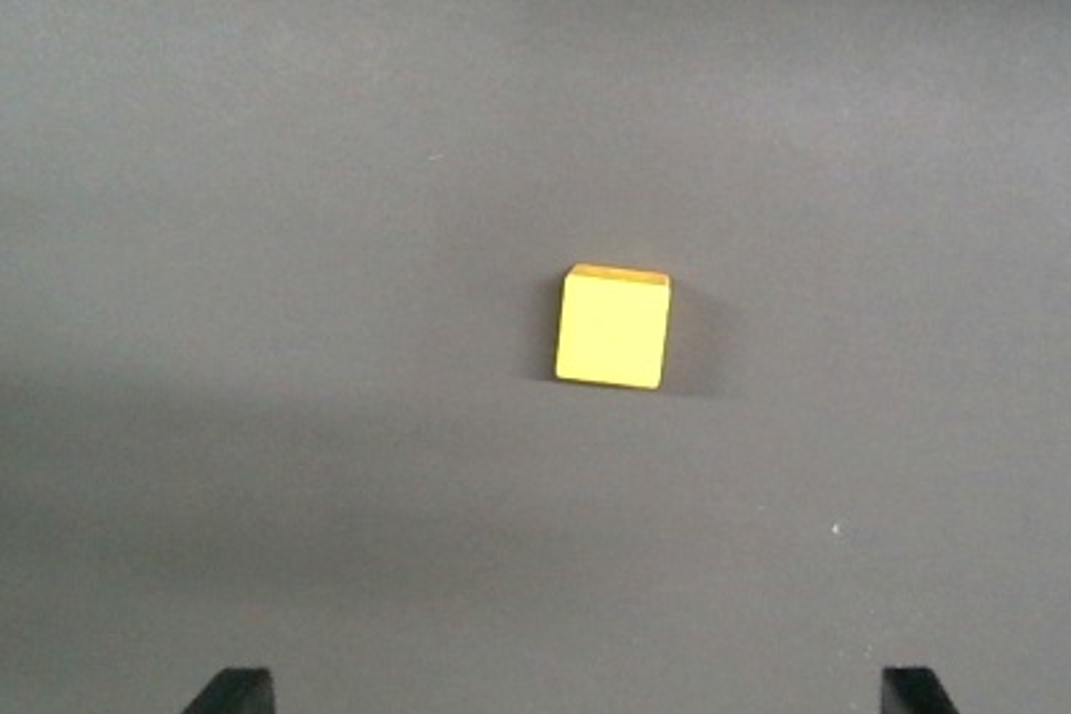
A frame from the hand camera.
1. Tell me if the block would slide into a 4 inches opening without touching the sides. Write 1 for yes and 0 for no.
1
